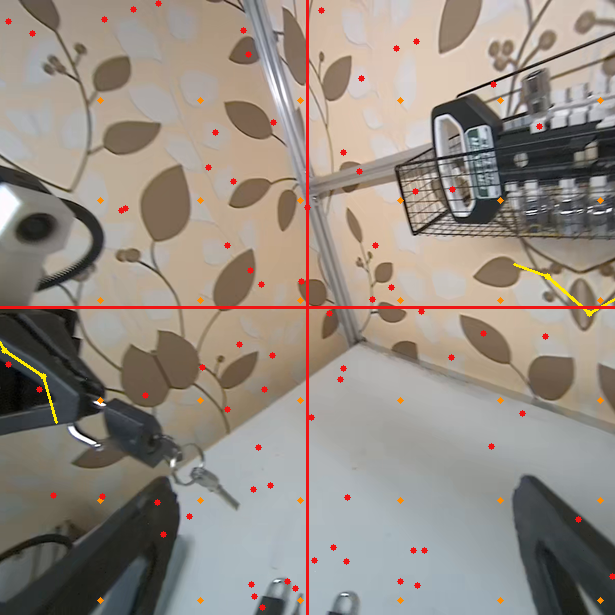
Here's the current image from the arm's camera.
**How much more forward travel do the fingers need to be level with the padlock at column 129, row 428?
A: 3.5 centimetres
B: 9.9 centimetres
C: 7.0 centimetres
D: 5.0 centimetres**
C

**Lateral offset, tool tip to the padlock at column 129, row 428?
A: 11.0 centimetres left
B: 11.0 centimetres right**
A

